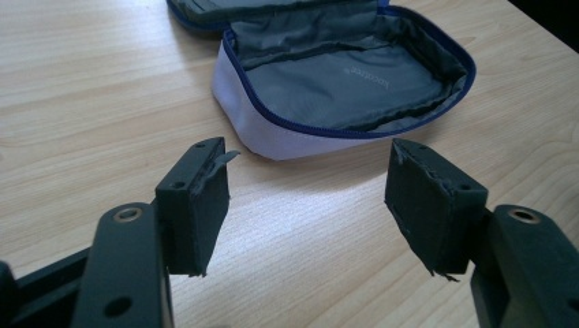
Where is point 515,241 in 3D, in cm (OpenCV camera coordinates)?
(4.8, 1.6, 6.2)

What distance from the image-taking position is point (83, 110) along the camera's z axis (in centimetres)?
20.2

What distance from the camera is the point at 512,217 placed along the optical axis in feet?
0.22

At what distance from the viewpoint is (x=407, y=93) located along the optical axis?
0.27m

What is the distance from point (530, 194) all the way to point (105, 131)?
13.29 inches

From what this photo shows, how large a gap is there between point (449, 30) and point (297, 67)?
0.24 meters

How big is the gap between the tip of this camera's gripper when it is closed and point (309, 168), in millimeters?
110

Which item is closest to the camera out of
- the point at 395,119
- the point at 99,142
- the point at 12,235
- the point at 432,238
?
the point at 432,238

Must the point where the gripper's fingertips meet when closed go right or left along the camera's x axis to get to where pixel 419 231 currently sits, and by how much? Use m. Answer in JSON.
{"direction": "right", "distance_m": 0.034}

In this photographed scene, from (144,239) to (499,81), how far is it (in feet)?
1.30

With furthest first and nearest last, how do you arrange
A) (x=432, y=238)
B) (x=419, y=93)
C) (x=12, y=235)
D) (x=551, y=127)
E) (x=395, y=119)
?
(x=551, y=127) > (x=419, y=93) > (x=395, y=119) > (x=12, y=235) > (x=432, y=238)

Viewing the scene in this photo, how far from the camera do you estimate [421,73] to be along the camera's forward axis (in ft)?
0.96

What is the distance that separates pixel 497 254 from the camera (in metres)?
0.07

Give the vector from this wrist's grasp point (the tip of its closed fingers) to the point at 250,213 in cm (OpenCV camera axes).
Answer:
(-3.0, 3.6, 8.2)

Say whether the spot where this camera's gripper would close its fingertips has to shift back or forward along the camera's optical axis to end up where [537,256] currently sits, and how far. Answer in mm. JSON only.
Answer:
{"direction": "back", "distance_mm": 50}

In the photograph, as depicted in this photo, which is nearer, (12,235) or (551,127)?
(12,235)

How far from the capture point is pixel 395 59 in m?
0.30

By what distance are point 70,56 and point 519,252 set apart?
286 millimetres

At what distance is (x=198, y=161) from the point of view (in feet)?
0.28

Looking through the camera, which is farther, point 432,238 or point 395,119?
point 395,119

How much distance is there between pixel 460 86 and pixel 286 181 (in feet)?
0.57

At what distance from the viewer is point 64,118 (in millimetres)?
196

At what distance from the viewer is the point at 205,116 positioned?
221 mm

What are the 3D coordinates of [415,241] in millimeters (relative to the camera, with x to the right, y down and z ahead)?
(38, 23, 90)

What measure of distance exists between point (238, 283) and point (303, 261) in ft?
0.14

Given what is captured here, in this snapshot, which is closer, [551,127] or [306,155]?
[306,155]

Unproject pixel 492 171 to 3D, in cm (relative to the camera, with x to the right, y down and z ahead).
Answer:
(17.7, 0.6, 25.7)
